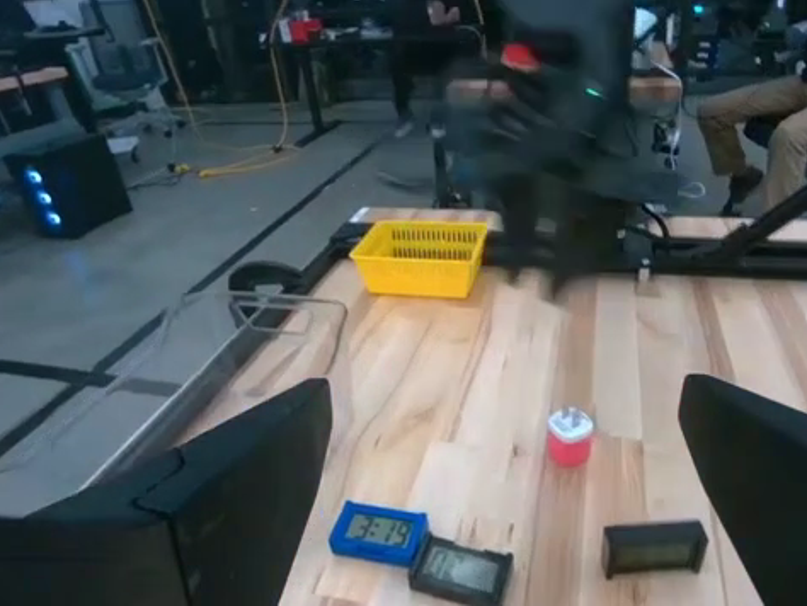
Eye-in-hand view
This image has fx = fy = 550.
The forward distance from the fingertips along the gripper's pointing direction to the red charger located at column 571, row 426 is 27.5 cm.
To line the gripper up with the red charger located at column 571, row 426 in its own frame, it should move 7.3 cm to the right and 17.9 cm down.
